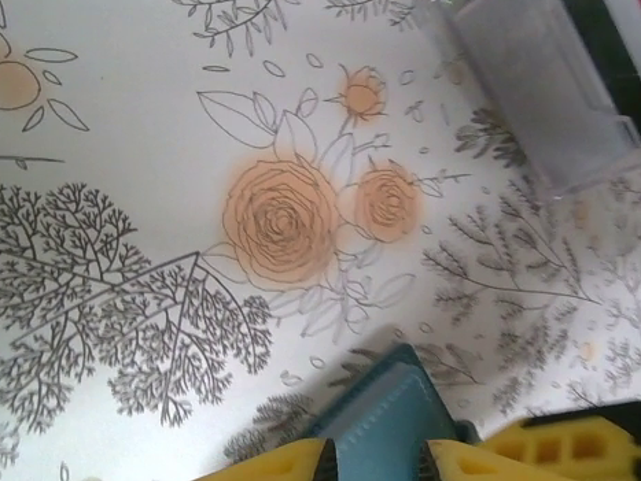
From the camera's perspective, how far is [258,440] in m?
0.16

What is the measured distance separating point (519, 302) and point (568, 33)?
4.30 inches

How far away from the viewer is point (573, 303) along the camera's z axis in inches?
9.73

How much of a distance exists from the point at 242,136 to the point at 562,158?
13.6 centimetres

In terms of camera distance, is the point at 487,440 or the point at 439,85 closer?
the point at 487,440

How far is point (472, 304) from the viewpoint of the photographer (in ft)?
0.69

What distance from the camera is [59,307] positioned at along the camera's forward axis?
13.7cm

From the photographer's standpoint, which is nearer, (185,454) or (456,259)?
(185,454)

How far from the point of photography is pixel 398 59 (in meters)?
0.20

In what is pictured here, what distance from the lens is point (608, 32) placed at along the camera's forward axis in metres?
0.19

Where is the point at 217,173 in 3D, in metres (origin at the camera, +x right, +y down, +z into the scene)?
(-0.030, -0.019, 0.160)

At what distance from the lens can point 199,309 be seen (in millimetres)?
155

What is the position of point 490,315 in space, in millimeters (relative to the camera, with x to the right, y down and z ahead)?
(71, 32, 217)

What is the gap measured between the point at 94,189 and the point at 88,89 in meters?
0.03

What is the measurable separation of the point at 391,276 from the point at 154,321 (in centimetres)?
8.3

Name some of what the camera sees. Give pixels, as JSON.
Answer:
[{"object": "clear box", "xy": [542, 76]}]

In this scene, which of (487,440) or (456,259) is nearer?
(487,440)

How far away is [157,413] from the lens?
0.482 feet
